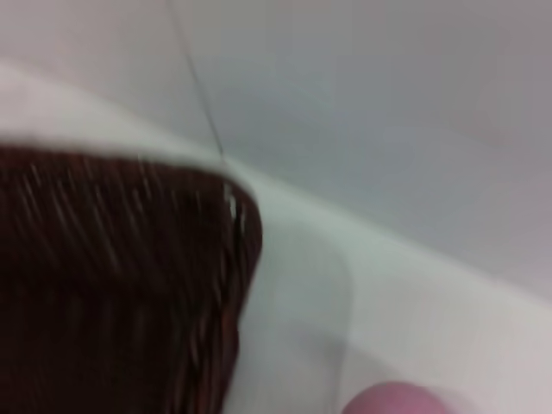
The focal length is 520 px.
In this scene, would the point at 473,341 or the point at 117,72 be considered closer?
the point at 473,341

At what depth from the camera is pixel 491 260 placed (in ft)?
0.97

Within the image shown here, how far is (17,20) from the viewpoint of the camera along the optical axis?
39.2 centimetres

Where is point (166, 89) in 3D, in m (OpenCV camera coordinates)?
(-0.076, -0.079, 0.347)

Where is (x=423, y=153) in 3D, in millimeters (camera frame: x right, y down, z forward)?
(69, -26, 255)

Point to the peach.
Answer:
[392,402]

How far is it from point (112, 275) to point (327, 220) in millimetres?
138

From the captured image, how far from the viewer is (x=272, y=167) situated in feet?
1.15

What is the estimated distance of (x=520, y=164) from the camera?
0.745ft

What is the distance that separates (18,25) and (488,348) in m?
0.39

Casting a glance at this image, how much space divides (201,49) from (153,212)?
0.10 meters

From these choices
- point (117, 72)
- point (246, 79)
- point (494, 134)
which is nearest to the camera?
point (494, 134)

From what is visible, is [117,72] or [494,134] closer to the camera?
[494,134]

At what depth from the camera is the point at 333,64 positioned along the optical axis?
240 mm

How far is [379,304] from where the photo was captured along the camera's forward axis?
1.012 ft

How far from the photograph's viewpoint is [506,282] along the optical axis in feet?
1.00

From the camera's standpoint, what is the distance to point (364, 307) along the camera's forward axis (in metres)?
0.31

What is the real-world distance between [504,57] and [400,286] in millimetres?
160
